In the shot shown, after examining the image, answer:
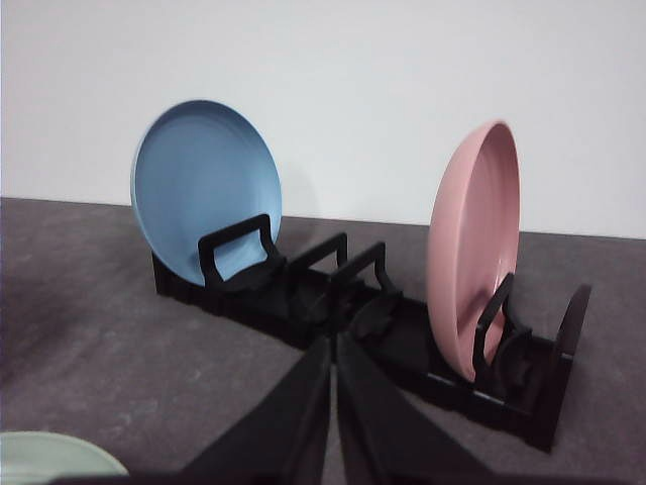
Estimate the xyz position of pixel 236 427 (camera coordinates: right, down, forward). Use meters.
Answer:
(-0.016, 0.032, 0.079)

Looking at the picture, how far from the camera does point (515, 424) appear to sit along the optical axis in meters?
0.322

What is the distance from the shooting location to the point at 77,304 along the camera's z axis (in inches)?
18.72

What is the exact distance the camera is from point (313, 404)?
0.288 ft

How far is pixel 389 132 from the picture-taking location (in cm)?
69.7

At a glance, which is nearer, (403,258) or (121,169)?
(403,258)

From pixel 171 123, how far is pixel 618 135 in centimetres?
60.0

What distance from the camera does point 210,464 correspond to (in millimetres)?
69

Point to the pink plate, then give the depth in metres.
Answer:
[469,244], 0.385 metres

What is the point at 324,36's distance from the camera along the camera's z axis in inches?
26.14

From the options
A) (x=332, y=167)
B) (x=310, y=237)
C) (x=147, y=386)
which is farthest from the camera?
(x=332, y=167)

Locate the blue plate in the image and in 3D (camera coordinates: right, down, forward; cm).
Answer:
(207, 186), at (-13.8, -6.1, 50.7)

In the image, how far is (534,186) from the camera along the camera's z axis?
27.27 inches

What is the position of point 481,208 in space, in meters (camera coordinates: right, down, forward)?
(0.129, -0.028, 0.394)

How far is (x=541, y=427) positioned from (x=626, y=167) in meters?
0.512

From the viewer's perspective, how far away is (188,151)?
1.587ft

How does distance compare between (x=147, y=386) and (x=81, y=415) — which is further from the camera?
(x=147, y=386)

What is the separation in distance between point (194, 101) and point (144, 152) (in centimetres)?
7.8

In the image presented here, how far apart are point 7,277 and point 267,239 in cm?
30.1
